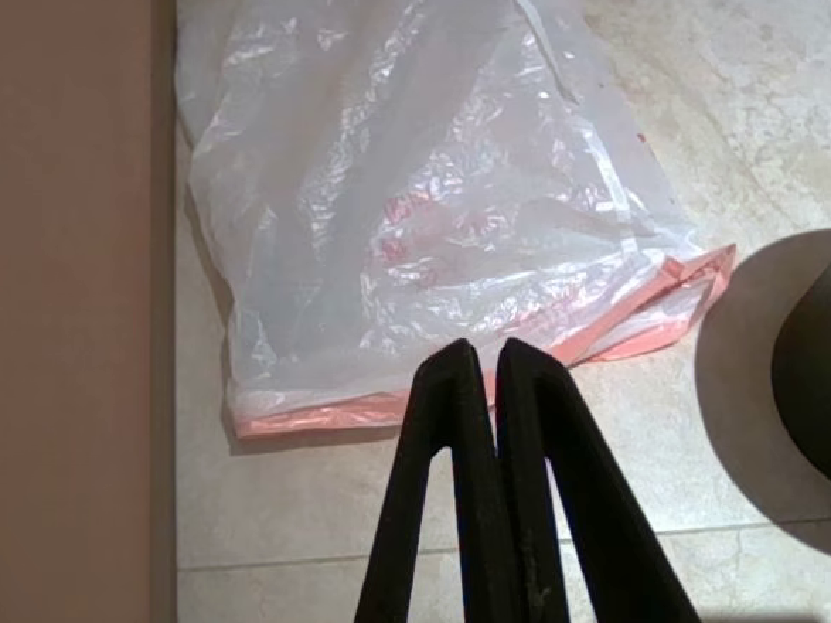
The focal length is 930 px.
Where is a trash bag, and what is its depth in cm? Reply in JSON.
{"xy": [433, 194], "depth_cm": 72.7}
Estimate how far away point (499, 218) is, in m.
0.755
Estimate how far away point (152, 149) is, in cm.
69.7
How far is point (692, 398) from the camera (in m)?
0.723
